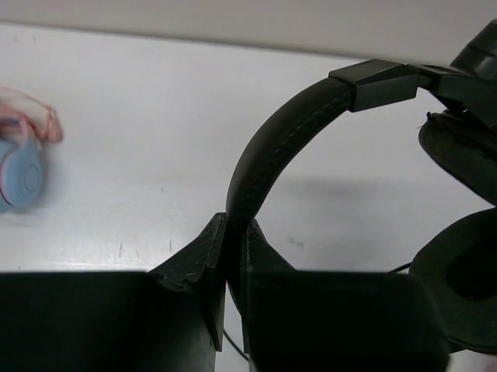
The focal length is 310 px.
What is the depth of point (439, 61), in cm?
52.4
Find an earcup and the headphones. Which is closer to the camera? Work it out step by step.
Earcup: pixel (456, 265), depth ≈ 16.7 cm
Headphones: pixel (21, 172), depth ≈ 34.8 cm
Comparison: 16.7 < 34.8
Answer: earcup
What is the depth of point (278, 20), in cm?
43.5
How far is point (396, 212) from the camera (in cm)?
47.1
